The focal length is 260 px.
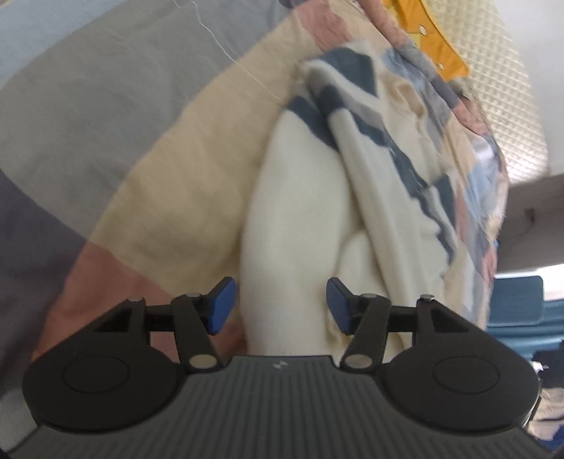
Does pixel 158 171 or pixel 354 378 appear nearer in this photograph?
pixel 354 378

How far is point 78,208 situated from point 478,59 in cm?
153.7

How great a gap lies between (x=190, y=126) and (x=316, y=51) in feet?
1.005

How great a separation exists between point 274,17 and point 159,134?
0.300 metres

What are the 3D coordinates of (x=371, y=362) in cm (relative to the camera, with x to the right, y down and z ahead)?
(2.2, 3.6, 6.0)

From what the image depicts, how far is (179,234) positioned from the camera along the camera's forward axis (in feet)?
0.681

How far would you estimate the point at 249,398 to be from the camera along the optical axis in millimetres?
48

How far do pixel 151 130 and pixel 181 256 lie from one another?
11.2 cm

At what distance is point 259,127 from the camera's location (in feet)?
0.948

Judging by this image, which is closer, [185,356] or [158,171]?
[185,356]

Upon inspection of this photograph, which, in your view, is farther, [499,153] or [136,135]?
[499,153]

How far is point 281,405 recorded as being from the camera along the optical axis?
47mm

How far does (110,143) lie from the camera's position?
17.8cm

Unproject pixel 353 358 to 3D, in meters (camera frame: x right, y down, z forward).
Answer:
(0.018, 0.035, 0.062)

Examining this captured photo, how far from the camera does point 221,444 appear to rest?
3.5 centimetres

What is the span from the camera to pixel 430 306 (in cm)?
8.8

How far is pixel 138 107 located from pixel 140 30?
0.101 metres

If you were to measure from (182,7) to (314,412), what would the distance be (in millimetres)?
375

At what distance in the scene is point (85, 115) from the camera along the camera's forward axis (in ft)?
0.541

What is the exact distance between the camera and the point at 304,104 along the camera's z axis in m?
0.321

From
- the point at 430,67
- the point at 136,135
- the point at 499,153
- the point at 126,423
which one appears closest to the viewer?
the point at 126,423

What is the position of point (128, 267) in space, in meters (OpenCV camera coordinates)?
(-0.120, 0.034, 0.180)

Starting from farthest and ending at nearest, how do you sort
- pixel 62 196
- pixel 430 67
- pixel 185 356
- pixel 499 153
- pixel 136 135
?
pixel 499 153 > pixel 430 67 > pixel 136 135 > pixel 62 196 > pixel 185 356
